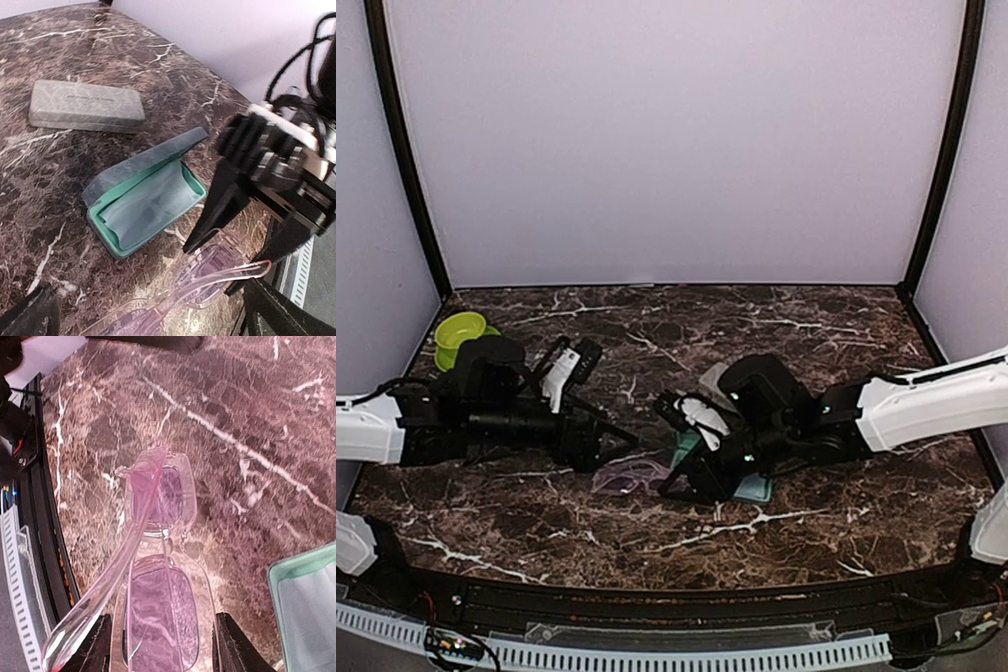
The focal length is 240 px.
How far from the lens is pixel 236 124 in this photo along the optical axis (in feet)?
0.317

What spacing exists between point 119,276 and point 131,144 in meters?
0.184

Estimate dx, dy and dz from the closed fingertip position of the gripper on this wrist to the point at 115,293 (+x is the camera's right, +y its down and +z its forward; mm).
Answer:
(-46, 75, 127)

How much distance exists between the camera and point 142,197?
0.284 m

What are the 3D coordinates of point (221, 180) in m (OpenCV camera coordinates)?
(0.039, 0.009, 0.173)

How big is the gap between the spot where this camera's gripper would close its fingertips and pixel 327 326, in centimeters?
6.9

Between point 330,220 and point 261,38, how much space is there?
0.603 metres

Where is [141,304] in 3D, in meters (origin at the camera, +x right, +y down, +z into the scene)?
(-0.025, 0.143, 0.225)

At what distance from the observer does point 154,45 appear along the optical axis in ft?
1.856

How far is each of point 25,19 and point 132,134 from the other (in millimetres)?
408

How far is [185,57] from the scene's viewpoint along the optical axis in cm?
60.4

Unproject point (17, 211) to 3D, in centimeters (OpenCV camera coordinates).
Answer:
(-15.9, 4.6, 21.6)

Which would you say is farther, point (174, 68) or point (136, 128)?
point (174, 68)

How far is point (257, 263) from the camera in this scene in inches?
5.68

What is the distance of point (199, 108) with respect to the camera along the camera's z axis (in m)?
0.479

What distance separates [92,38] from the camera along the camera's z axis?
46.7 cm

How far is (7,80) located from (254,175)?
382 millimetres

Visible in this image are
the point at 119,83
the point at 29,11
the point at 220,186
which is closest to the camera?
the point at 220,186

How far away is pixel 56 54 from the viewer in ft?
1.260

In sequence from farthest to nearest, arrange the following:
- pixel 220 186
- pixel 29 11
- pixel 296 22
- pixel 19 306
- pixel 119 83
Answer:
pixel 296 22 → pixel 29 11 → pixel 119 83 → pixel 220 186 → pixel 19 306

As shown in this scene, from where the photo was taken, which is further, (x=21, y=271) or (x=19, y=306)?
(x=21, y=271)

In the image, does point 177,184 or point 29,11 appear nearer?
point 177,184

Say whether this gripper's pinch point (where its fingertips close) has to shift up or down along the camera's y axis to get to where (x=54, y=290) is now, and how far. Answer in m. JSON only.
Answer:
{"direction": "down", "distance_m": 0.065}

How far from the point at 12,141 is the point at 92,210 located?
140mm

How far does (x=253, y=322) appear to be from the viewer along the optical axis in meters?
0.083

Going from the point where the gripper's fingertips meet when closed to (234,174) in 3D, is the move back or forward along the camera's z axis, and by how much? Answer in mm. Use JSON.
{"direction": "forward", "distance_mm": 75}

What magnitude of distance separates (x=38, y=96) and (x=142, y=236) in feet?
0.719
